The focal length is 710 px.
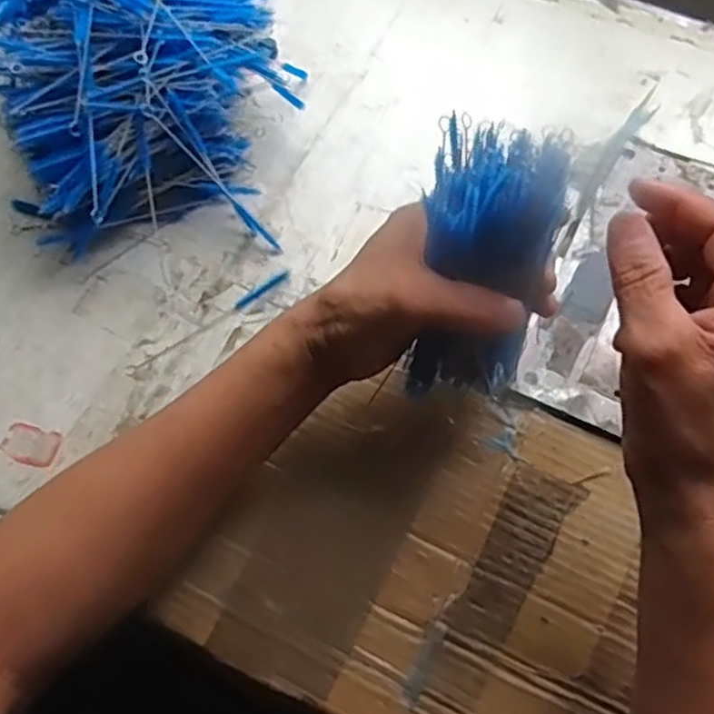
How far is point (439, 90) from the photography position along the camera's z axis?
0.573 meters

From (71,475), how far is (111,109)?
0.237m

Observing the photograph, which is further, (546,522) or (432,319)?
(546,522)

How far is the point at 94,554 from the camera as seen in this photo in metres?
0.372

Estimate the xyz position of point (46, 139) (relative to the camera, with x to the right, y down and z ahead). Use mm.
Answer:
(-199, -143, 467)

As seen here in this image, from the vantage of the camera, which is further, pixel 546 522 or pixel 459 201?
pixel 546 522

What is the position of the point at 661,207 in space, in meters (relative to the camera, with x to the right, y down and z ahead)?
(0.137, -0.067, 0.306)

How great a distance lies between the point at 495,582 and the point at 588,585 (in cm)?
5.4

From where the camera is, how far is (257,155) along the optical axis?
54.1cm

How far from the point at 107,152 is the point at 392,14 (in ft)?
0.948

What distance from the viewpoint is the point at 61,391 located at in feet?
1.586

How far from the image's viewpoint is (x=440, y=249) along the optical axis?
0.351 m

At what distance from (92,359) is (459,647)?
299mm

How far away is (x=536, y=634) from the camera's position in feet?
1.328

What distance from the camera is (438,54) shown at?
1.923ft

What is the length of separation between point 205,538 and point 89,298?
19.6cm

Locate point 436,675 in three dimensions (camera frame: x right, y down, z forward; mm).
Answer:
(46, 176, 400)

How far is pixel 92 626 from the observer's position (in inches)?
14.90

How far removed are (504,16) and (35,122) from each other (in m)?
0.392

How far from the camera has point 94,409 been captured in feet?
1.567
